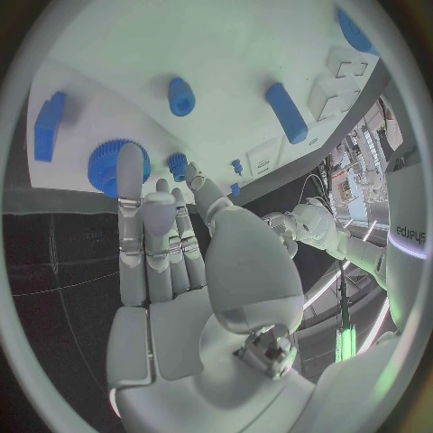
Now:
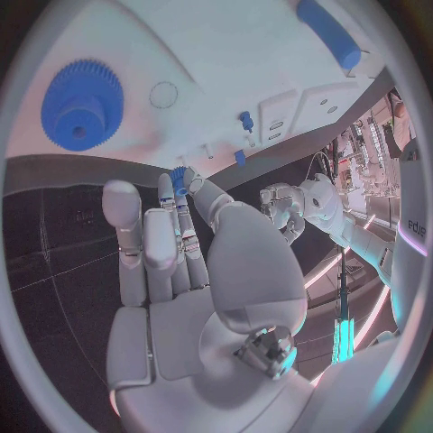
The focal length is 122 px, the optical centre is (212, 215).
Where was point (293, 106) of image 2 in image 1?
[276, 148]
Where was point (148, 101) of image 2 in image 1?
[162, 163]
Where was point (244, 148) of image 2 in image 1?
[238, 181]
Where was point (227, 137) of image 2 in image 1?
[222, 177]
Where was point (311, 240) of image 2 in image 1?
[311, 255]
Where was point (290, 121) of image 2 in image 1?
[275, 158]
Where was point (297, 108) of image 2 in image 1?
[280, 148]
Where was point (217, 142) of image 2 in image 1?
[214, 182]
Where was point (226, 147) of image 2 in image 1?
[222, 184]
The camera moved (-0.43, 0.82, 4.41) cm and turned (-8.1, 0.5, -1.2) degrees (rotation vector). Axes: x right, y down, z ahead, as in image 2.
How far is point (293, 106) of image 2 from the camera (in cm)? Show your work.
In image 1: (276, 148)
Lens distortion: too large to triangulate
Depth by eye ≈ 12.3 cm
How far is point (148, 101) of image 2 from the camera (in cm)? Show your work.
In image 1: (162, 163)
Lens distortion: too large to triangulate
Depth by eye ≈ 7.3 cm
